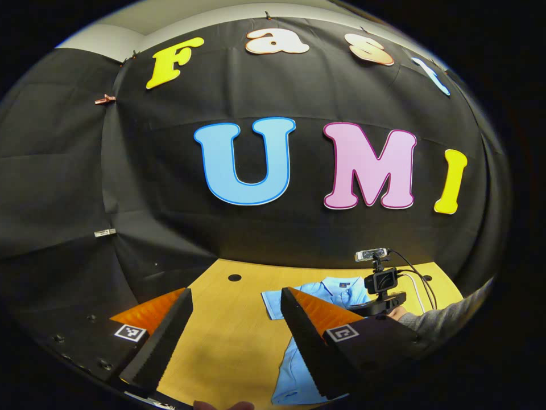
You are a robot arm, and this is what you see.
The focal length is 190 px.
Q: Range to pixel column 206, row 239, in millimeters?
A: It's 702 mm away.
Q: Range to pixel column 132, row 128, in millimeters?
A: It's 561 mm away.
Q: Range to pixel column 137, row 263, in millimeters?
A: It's 628 mm away.
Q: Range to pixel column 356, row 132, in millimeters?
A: It's 508 mm away.
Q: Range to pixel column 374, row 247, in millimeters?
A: It's 628 mm away.
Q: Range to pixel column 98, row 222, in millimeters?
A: It's 497 mm away.
